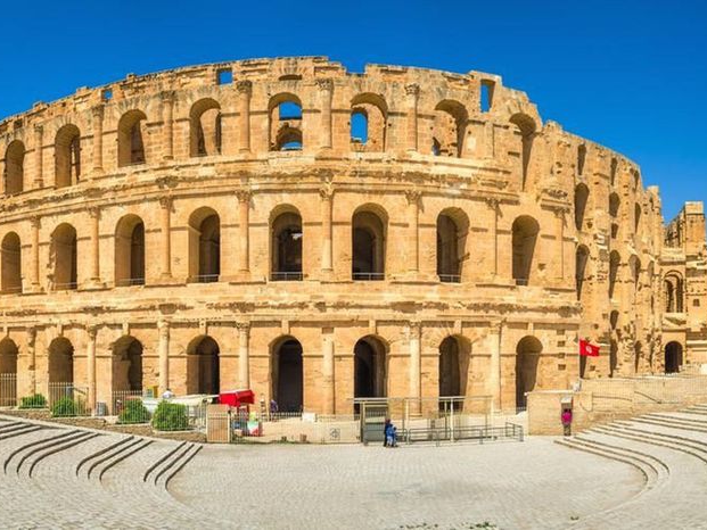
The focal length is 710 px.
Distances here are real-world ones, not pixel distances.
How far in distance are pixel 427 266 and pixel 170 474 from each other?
47.9 ft

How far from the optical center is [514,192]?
3109cm

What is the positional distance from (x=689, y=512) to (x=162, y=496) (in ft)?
34.1

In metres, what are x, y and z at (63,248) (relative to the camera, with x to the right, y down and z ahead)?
(-13.83, -0.79, 33.13)

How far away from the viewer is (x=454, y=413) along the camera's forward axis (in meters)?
28.1

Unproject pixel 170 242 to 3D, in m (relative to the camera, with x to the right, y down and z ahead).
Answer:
(-7.74, -0.94, 29.53)

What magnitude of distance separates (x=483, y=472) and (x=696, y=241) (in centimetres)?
3747

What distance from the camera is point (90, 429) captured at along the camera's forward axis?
2216cm

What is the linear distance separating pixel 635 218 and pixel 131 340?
29275 millimetres

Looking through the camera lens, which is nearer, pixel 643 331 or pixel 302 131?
pixel 302 131

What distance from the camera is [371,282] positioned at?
28668 mm

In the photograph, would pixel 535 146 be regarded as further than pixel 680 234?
No

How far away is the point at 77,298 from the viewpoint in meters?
31.0

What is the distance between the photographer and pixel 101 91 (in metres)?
32.7

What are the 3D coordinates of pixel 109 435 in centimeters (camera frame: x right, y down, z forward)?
(-760, 531, 2175)

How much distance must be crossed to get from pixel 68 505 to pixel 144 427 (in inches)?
409

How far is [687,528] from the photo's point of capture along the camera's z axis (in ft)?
37.8

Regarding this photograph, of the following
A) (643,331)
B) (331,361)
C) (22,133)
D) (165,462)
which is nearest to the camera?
(165,462)

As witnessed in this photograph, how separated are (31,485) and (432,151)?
21.3m

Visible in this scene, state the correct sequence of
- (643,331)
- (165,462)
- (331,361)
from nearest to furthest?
(165,462), (331,361), (643,331)

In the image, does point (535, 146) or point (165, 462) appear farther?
point (535, 146)

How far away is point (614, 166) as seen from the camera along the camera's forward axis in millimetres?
38798

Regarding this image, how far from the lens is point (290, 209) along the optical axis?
96.5ft
